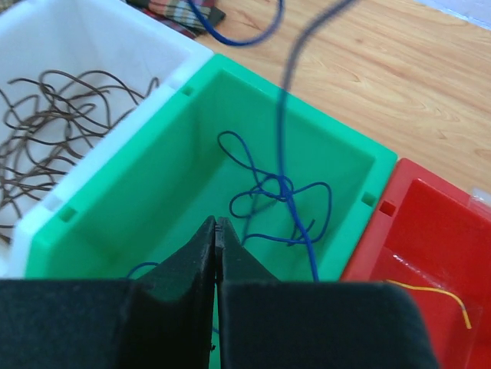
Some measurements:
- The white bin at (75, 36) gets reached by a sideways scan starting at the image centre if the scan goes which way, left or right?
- Left
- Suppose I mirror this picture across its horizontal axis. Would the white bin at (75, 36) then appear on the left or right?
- Left
